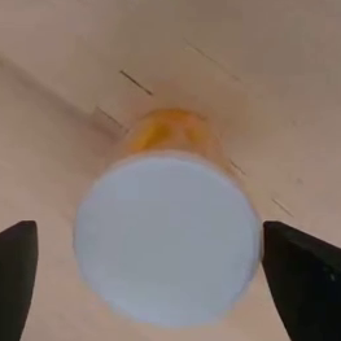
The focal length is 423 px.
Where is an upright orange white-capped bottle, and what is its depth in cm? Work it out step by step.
Location: (166, 234)
Endpoints: (102, 173), (253, 277)
Apparent size = √((253 − 102)² + (277 − 173)²) = 183 px
Actual size ≈ 4.2 cm
Depth = focal length × actual size / apparent size = 423 × 4.2 / 183 = 9.7 cm
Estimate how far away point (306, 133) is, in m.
0.150
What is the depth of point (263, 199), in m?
0.161
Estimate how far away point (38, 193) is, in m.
0.176
